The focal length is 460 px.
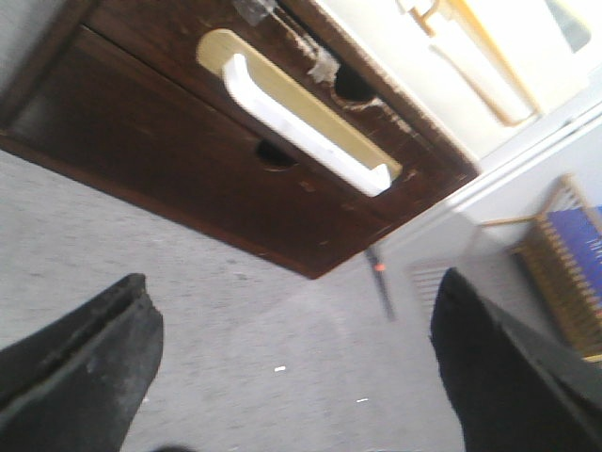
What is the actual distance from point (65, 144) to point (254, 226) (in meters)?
0.169

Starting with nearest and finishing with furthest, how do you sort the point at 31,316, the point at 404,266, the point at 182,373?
the point at 31,316 < the point at 182,373 < the point at 404,266

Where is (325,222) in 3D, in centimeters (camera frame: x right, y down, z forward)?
(2.3, 1.7, 43.3)

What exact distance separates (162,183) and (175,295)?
87 mm

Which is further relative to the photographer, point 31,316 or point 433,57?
point 433,57

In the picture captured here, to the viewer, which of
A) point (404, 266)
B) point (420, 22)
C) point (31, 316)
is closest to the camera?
point (31, 316)

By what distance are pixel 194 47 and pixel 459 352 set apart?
0.245 m

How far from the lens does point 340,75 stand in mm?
317

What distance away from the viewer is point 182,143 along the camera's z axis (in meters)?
0.335

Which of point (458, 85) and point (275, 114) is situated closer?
point (275, 114)

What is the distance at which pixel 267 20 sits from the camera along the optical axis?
0.903 feet

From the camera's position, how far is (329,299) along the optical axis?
51.7cm

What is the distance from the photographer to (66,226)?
1.038 ft

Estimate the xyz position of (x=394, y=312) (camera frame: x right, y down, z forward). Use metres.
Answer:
(0.126, 0.145, 0.627)

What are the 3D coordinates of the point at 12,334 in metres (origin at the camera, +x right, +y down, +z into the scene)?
(-0.158, 0.071, 0.254)

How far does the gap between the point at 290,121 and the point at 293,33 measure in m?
0.053

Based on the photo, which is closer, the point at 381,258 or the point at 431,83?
the point at 431,83

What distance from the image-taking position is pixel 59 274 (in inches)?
11.56

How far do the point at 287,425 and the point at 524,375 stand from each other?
33.5 cm

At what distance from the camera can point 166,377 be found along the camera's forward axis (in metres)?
0.312

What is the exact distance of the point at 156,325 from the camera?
101mm

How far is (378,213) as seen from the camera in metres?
0.432

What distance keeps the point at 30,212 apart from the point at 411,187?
0.968 ft
